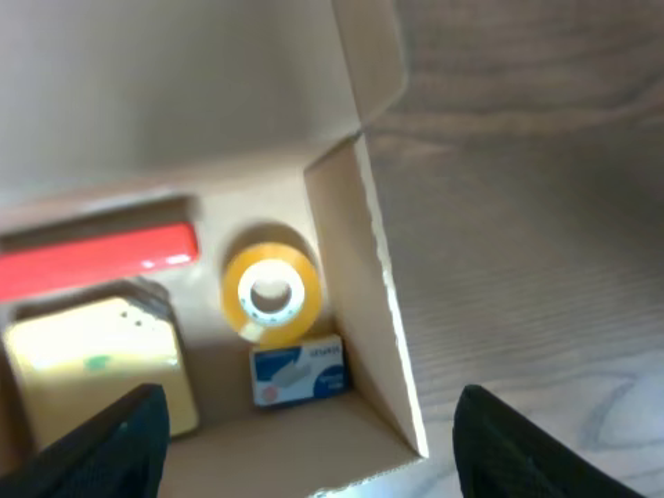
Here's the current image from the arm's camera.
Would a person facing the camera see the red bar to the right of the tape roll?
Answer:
yes
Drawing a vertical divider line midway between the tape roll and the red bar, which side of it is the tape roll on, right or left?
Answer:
right
